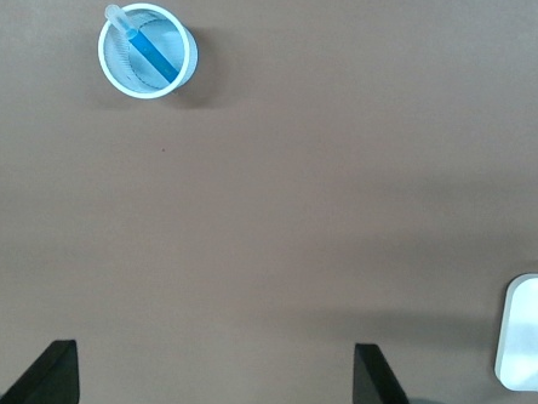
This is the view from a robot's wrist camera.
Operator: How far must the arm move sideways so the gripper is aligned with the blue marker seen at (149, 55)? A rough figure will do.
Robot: 0.09 m to the left
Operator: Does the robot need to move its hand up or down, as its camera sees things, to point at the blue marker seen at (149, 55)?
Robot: up
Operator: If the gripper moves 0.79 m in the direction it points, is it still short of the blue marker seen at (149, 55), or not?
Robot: no
